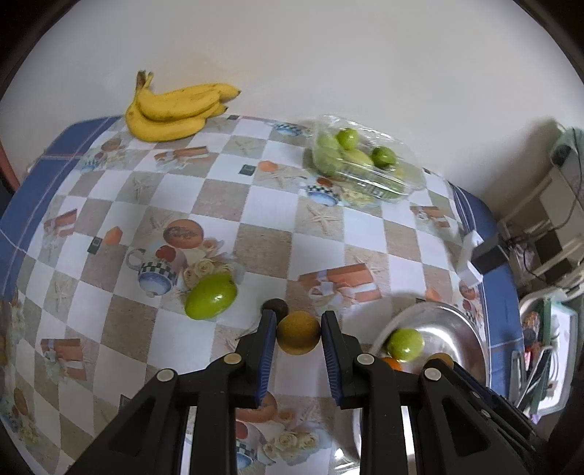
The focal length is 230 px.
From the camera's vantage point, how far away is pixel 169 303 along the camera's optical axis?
0.20 m

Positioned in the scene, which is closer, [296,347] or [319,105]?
[296,347]

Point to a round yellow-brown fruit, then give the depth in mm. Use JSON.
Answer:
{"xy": [298, 337], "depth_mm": 111}

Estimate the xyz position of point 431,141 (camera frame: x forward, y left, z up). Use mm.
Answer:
(368, -290, 246)

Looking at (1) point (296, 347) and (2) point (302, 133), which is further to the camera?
(2) point (302, 133)

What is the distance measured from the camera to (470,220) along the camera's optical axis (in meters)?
0.39

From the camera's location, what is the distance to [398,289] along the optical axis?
0.27 meters

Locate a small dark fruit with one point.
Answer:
[276,306]

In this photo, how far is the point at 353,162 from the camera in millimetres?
286

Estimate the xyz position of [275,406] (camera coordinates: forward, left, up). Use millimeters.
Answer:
(182, 19, -144)

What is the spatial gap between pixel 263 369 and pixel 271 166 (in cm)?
30.2

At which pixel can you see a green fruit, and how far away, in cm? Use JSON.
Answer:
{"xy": [211, 296], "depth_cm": 18.9}

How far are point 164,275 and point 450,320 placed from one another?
357 millimetres

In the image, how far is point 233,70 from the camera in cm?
29.1

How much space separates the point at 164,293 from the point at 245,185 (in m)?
0.17

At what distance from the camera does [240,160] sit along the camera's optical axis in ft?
1.02

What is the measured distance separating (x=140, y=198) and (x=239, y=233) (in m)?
0.16

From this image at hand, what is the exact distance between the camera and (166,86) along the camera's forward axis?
11.74 inches

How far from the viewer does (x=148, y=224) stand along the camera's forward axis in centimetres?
23.5
